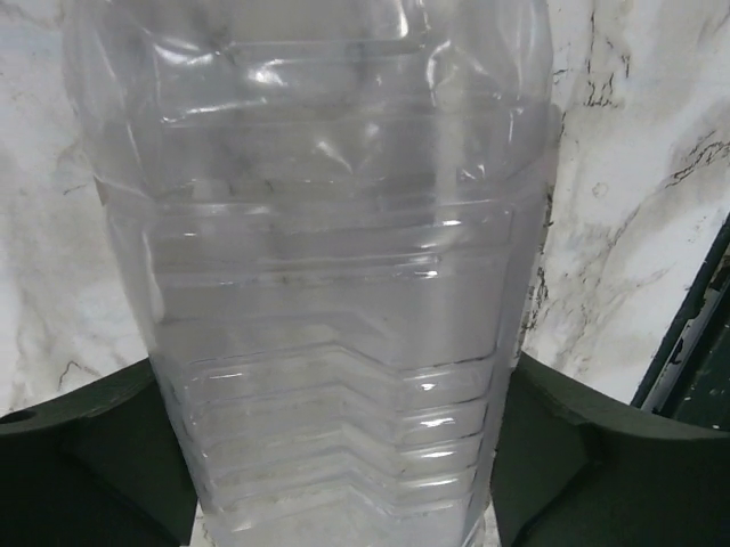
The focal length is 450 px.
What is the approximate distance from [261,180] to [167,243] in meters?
0.032

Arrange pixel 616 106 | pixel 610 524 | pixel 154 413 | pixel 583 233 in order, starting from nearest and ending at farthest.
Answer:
1. pixel 610 524
2. pixel 154 413
3. pixel 616 106
4. pixel 583 233

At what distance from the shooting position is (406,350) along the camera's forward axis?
0.127 metres

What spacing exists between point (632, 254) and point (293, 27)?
0.486 feet

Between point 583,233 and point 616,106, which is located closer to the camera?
point 616,106

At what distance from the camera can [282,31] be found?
12.3 cm

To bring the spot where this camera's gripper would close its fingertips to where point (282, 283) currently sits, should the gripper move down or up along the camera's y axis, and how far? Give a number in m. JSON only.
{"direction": "up", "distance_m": 0.018}

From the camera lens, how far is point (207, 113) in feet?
0.416

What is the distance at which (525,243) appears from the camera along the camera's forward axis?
0.524ft

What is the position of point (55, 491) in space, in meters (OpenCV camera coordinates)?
(-0.047, 0.032, 0.066)

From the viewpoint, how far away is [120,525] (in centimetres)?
8.3

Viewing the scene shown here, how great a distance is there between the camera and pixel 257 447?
12.3 cm

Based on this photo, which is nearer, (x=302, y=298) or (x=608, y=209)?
(x=302, y=298)

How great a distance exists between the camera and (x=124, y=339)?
0.551 feet

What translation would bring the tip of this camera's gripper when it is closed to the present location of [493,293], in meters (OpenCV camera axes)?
(0.049, -0.014, 0.001)

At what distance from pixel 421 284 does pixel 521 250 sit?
0.049 metres

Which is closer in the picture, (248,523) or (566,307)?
(248,523)

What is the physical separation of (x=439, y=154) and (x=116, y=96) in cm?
9.5

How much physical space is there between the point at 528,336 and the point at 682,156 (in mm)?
87

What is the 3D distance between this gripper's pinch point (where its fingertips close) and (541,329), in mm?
90

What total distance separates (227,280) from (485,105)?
0.092 meters

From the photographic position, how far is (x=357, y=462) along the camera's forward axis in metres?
0.130

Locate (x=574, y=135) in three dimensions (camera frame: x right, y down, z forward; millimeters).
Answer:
(69, -48, 148)

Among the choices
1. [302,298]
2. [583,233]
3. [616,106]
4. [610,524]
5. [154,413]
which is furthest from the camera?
[583,233]

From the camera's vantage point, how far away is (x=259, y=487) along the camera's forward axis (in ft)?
0.422

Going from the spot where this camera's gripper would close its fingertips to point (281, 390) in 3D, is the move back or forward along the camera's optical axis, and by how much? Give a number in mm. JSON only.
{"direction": "back", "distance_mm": 27}

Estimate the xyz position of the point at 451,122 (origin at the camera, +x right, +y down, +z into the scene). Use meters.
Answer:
(0.025, -0.048, 0.136)
